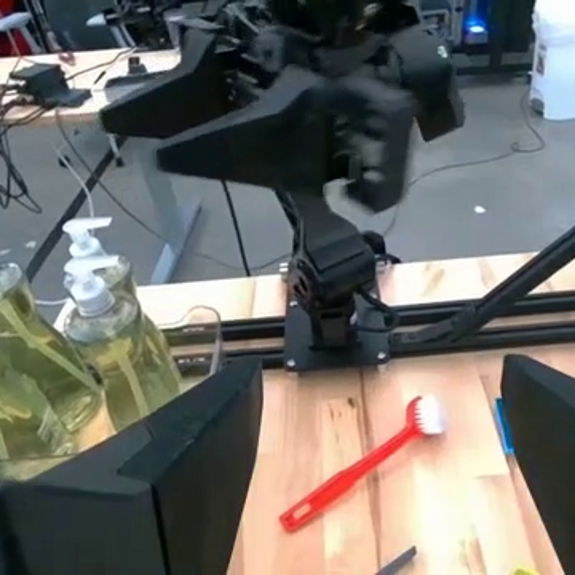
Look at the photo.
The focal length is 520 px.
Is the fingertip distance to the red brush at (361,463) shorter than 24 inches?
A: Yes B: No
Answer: A
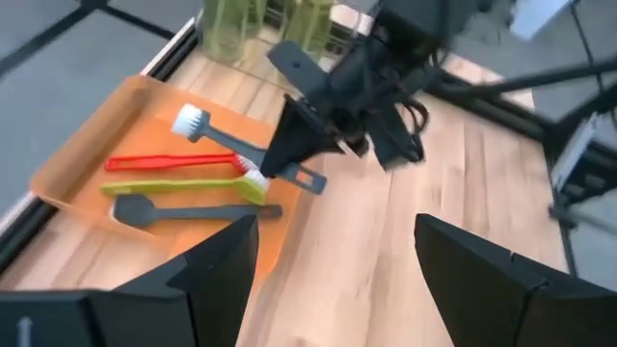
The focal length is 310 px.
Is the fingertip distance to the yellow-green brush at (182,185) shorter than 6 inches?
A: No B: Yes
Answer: A
